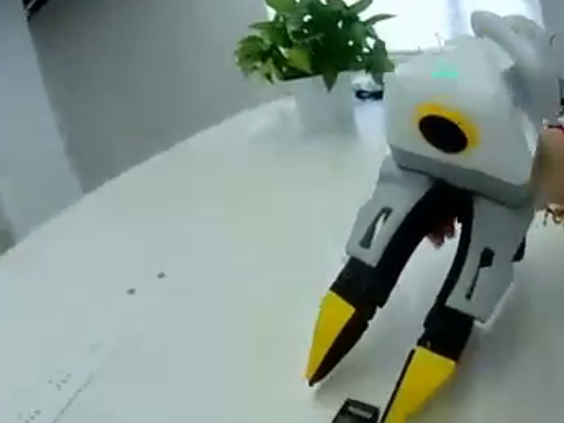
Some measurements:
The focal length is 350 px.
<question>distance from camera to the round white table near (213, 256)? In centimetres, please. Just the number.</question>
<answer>34.4</answer>
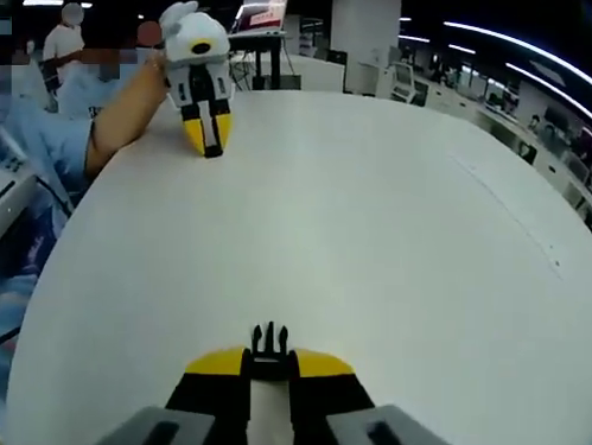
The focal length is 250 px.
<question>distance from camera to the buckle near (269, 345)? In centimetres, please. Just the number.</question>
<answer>12.6</answer>
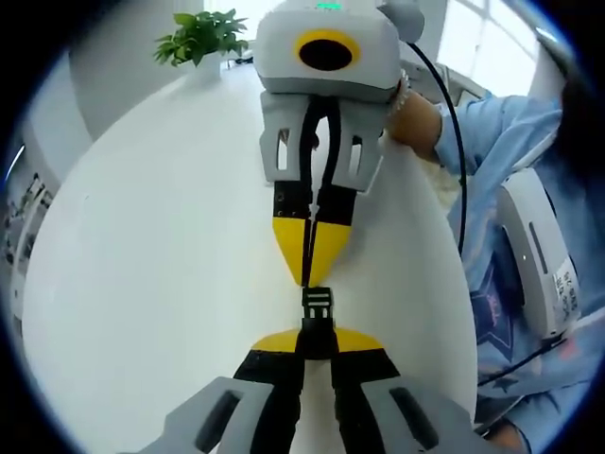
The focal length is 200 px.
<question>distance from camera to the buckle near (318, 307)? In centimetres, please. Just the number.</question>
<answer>13.2</answer>
